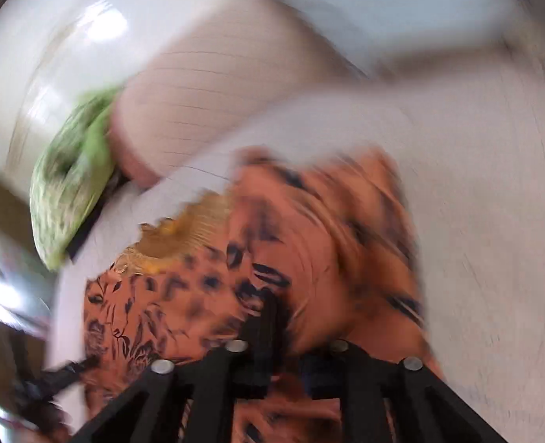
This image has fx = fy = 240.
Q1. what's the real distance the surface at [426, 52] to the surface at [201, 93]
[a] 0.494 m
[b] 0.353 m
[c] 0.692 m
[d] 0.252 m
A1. b

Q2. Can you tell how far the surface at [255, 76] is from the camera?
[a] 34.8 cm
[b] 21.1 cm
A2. a

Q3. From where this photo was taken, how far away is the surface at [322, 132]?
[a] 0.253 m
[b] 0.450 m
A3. a

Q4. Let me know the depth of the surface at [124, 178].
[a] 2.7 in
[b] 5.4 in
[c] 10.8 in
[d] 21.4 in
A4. d

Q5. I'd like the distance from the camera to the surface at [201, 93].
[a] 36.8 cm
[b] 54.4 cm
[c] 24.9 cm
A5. a

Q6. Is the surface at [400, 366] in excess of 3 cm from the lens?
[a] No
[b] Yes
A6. b

